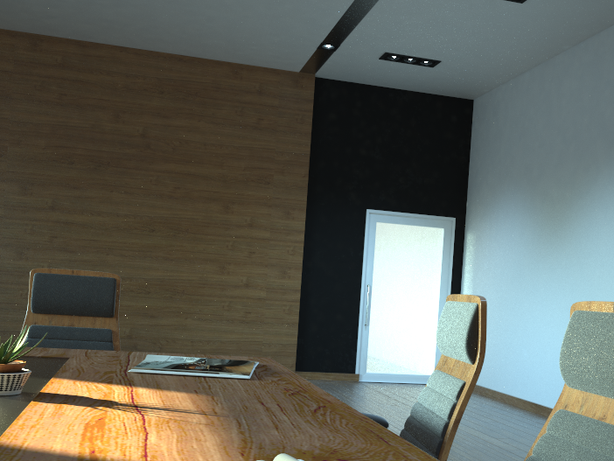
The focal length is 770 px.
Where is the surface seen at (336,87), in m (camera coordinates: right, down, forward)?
(0.37, -1.76, 9.73)

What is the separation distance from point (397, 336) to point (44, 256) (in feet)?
14.1

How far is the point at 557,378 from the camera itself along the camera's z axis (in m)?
7.39

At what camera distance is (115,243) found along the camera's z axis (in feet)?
29.4

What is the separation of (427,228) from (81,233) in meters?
4.18

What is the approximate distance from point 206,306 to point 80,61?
10.1 ft

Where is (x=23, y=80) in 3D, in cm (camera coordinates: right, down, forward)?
(-310, -163, 888)

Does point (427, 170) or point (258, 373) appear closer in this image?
point (258, 373)

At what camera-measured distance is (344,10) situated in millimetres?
7357

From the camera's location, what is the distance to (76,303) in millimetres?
3593

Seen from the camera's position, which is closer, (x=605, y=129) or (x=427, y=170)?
(x=605, y=129)

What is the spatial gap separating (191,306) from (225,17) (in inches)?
129

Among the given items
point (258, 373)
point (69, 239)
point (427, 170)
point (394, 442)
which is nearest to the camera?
point (394, 442)

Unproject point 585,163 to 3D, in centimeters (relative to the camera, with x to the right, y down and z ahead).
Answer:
(266, -65, 731)

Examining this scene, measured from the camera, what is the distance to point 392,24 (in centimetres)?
763

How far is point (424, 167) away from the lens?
390 inches

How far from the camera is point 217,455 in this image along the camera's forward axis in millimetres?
1369

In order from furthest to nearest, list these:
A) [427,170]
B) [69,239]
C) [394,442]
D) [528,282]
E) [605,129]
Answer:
[427,170] > [69,239] > [528,282] > [605,129] > [394,442]

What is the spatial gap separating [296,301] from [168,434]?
7838 mm

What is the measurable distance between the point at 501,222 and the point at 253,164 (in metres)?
3.01

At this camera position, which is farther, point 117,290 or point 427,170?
point 427,170

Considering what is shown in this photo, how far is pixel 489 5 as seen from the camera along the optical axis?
6.92 metres

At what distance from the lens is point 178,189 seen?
30.0 feet
